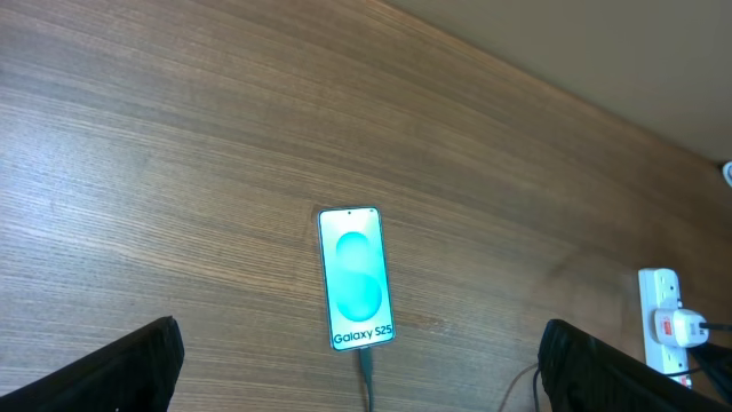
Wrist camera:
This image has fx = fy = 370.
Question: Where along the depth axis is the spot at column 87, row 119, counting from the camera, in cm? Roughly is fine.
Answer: Estimated at 34 cm.

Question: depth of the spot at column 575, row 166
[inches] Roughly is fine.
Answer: It's about 21 in away.

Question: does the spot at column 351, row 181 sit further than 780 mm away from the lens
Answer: No.

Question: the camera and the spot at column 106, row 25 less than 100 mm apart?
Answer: No.

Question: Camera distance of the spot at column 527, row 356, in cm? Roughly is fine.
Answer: Its depth is about 46 cm.

